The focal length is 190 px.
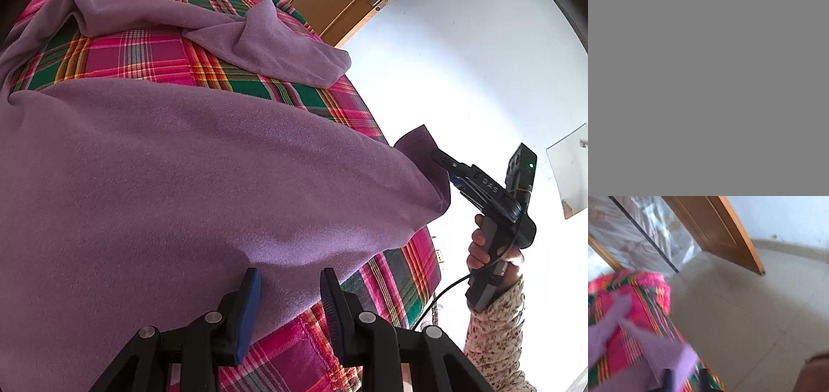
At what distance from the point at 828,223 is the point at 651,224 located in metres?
1.620

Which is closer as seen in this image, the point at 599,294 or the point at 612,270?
the point at 599,294

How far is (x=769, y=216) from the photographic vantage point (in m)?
1.249

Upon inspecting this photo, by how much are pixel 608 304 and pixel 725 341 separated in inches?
30.04

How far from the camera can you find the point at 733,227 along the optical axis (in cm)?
115.6

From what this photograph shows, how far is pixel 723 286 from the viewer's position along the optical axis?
148.3 cm

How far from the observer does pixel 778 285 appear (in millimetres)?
1178

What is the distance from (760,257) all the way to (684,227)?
38.42 inches

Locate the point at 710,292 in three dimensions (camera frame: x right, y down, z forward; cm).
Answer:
(2.1, -1.4, 151.5)

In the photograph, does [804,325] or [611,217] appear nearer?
[804,325]

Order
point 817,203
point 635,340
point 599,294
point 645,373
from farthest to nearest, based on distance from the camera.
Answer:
point 817,203
point 599,294
point 635,340
point 645,373

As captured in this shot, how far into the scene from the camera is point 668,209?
6.230 feet

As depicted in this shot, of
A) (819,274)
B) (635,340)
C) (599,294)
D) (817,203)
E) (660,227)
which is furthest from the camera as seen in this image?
(660,227)

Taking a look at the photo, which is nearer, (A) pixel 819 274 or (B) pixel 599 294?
(B) pixel 599 294

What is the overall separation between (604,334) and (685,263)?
190.1 cm

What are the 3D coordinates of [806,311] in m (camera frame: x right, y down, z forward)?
(0.529, 0.075, 0.940)

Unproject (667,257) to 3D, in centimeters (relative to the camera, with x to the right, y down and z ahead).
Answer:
(-43.4, -40.0, 204.4)

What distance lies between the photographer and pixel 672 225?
1974 mm

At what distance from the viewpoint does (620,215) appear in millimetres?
1656

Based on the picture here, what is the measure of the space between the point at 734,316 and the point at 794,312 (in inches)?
15.09

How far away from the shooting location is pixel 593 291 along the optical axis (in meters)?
0.577

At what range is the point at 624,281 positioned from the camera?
1.697ft

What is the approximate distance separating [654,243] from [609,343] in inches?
69.72
